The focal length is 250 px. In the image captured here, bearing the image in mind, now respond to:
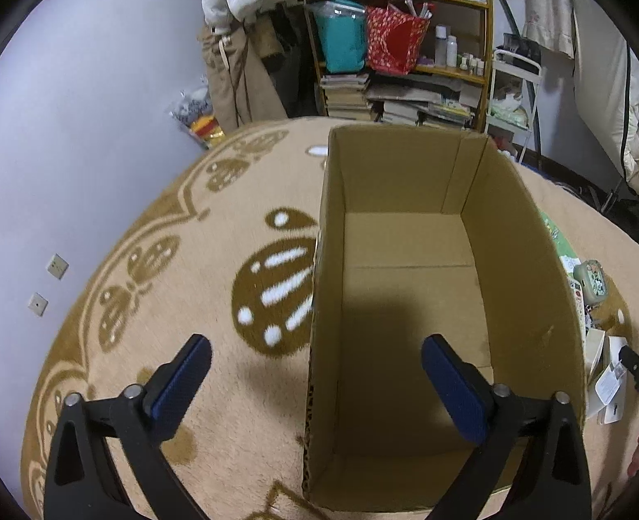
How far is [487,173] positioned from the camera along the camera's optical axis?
17.8 cm

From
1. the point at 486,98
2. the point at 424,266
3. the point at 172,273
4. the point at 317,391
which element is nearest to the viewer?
the point at 317,391

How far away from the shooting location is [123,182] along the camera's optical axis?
824mm

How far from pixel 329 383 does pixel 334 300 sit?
5.8cm

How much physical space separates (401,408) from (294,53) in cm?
126.7

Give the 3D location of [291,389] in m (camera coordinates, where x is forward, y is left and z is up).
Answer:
(0.188, 0.023, -0.106)

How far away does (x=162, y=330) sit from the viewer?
234mm

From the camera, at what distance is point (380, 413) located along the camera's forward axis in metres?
0.164

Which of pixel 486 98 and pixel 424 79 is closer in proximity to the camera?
pixel 486 98

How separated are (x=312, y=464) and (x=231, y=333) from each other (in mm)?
162

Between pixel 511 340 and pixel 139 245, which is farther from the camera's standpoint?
pixel 139 245

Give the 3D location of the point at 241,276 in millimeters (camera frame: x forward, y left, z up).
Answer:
(256, 81, -17)

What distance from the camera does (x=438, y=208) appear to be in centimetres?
25.0

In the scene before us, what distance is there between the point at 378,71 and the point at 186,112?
828 mm

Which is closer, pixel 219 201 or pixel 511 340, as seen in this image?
pixel 511 340

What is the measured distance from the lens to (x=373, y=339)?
0.199m

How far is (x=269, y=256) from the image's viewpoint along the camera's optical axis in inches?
10.42

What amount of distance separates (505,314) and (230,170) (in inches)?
16.85

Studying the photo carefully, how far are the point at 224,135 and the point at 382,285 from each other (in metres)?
1.087

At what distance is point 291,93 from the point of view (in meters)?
1.020

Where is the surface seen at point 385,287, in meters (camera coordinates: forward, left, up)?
(0.223, -0.060, -0.025)

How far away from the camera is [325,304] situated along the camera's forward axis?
12.9 cm

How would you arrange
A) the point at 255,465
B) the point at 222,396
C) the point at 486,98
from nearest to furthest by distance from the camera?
the point at 255,465 < the point at 222,396 < the point at 486,98
